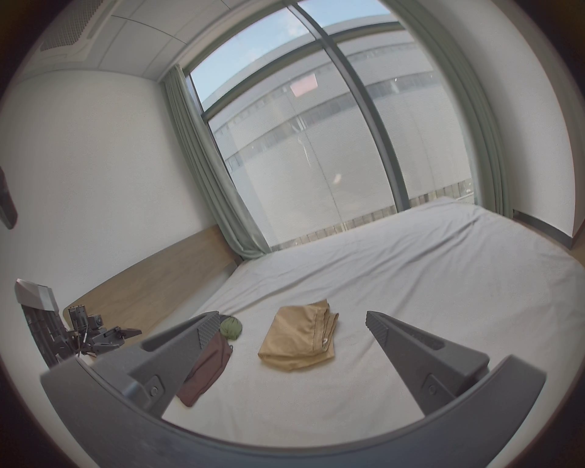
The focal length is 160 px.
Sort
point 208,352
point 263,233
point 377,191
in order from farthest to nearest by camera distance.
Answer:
1. point 263,233
2. point 377,191
3. point 208,352

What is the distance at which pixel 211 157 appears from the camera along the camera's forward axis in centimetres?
129.0

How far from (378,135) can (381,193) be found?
1.570 feet

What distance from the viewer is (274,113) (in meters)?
1.22

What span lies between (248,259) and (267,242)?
0.26m

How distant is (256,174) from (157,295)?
1.29 metres

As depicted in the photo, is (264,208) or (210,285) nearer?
(210,285)

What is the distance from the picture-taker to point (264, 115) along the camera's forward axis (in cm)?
124.5

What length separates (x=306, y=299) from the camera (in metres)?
0.66

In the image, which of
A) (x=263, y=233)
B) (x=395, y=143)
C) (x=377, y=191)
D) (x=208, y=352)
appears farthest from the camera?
(x=263, y=233)

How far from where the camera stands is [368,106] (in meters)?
0.91

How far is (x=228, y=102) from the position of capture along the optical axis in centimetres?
125.6

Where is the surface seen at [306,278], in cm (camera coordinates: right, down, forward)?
(7.4, 23.6, 83.2)

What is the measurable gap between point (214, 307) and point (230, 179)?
1.22 meters

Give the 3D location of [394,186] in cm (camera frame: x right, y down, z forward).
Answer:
(82.6, -38.2, 111.2)

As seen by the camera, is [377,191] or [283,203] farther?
[283,203]

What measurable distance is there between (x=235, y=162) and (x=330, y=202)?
1028 mm

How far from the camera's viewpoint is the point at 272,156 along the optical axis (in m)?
1.36

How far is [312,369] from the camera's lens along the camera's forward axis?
351mm

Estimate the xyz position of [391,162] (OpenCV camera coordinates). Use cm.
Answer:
(76.2, -54.7, 102.0)

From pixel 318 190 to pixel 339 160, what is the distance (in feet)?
1.04

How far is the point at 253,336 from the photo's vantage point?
56.2 centimetres

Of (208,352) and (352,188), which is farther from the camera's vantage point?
(352,188)
